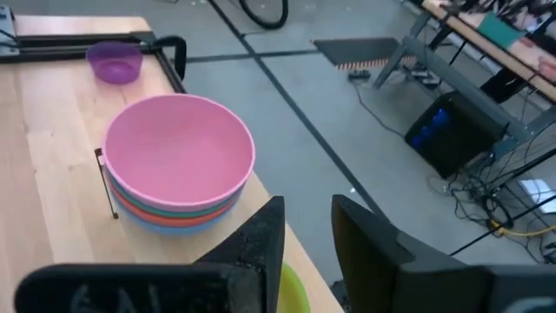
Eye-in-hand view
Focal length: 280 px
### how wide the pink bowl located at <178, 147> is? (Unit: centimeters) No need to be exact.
14 cm.

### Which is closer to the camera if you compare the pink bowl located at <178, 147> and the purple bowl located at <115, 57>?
The pink bowl.

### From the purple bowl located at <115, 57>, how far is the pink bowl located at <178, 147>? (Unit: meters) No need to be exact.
0.51 m.

